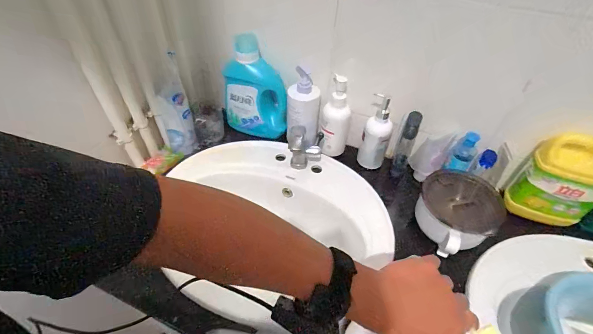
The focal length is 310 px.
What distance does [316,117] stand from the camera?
0.810 m

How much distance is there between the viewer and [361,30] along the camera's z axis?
664 millimetres

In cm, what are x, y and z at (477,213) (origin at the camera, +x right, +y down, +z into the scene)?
(37.9, 9.8, 65.1)

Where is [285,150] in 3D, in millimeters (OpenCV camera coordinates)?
(-28, -43, 827)

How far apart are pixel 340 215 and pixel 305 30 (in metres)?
0.440

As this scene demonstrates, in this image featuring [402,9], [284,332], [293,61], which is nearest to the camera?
[284,332]

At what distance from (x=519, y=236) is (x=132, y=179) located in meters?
0.745

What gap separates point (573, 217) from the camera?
0.653m

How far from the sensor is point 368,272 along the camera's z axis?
31.2 centimetres

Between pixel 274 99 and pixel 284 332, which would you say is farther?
pixel 274 99

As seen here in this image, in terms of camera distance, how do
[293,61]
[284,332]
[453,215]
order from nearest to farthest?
[284,332]
[453,215]
[293,61]

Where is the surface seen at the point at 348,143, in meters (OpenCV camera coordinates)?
(0.145, -0.065, 0.870)

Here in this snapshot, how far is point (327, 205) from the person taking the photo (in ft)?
2.465

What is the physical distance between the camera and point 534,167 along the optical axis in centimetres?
65.2

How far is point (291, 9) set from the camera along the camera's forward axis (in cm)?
68.7

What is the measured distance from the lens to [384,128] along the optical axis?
2.376 ft

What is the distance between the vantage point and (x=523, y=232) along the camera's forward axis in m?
0.673

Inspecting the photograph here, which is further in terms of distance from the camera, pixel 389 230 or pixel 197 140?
pixel 197 140

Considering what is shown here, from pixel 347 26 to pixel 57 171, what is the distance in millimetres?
606

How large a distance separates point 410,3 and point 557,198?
495 millimetres

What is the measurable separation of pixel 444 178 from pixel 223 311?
519 mm

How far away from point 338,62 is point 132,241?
0.602m
